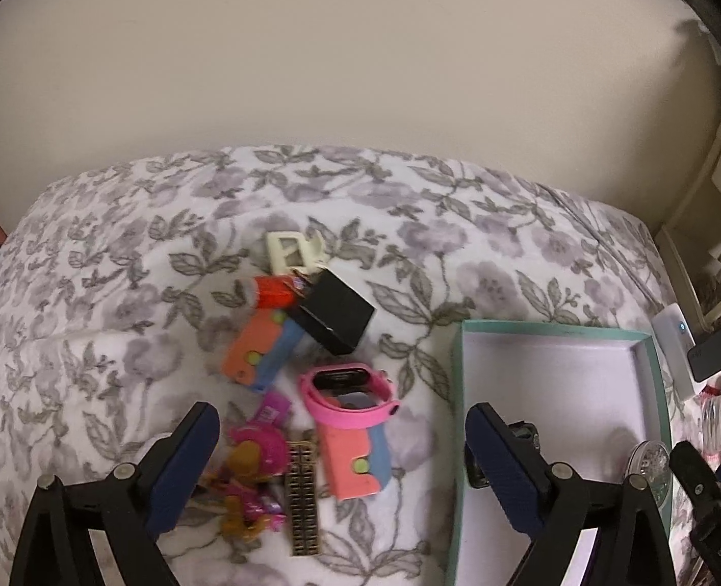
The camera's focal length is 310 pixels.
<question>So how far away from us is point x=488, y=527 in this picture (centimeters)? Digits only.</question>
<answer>15.8</answer>
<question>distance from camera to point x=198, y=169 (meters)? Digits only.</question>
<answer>0.375</answer>
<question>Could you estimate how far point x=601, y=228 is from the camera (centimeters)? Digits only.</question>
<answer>33.6</answer>
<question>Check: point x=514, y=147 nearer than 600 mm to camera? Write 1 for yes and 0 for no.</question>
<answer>1</answer>
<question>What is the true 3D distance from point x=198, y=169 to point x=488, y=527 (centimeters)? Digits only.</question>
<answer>51.0</answer>
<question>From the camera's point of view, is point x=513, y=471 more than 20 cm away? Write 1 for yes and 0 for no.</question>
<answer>0</answer>
